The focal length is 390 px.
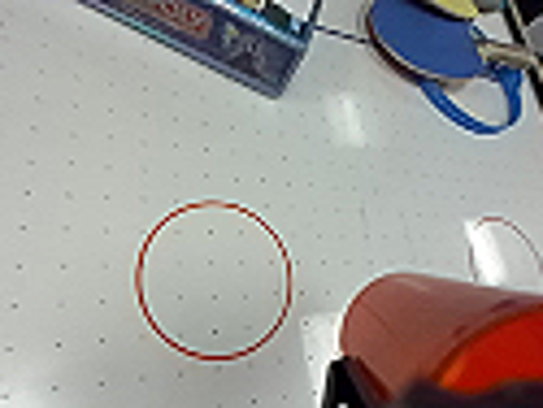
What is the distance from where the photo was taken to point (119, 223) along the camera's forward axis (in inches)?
12.03

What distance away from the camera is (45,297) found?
0.885 feet

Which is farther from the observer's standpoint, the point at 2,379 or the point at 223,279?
the point at 223,279

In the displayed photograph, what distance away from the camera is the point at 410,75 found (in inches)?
20.19

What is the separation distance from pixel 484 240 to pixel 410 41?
0.267 m

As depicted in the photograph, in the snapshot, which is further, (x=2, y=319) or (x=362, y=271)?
(x=362, y=271)

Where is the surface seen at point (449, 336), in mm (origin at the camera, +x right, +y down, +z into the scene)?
(44, 33, 96)

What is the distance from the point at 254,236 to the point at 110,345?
0.444 feet

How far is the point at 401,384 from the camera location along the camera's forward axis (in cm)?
10.1

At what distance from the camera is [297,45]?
1.117 feet

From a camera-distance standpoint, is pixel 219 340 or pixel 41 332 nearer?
pixel 41 332

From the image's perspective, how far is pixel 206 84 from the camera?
0.383 m

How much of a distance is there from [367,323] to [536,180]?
528mm

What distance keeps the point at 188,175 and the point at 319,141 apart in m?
0.146

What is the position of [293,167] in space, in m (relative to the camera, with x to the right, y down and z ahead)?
(0.022, -0.036, 0.386)

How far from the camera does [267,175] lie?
0.372 m

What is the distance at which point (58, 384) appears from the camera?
25.5 cm
